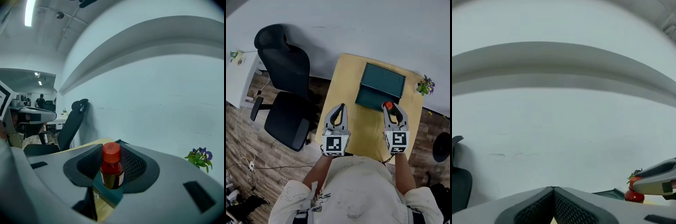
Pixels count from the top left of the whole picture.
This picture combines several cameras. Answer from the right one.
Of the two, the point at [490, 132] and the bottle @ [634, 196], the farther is the point at [490, 132].
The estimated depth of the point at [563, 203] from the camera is 7 cm.
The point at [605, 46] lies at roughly 54 cm from the camera.
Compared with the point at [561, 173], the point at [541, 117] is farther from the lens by 8 cm.
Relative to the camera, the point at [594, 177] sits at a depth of 45 cm.
